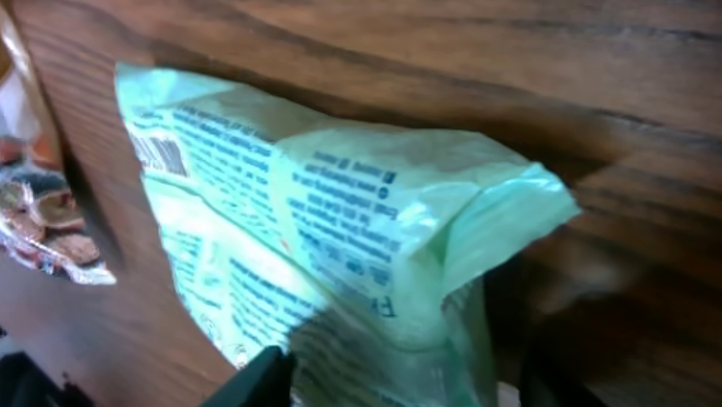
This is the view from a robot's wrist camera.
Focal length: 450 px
(1) How far forward of the tool tip is the barcode, along the tool axis? Tell me briefly.
Solution: Something like 3 centimeters.
(2) distance gripper fingertips→the packet at pixel column 338, row 221? Tell me briefly.
Solution: 4 centimeters, roughly.
(3) Which way should I jog the tool to line it up with the barcode, left or right? Tell me briefly.
Solution: That's left.
(4) Teleop check: in the wrist view, should I jog up or down to line up with the barcode, and how far? Tell me briefly.
Solution: Jog 4 centimeters up.
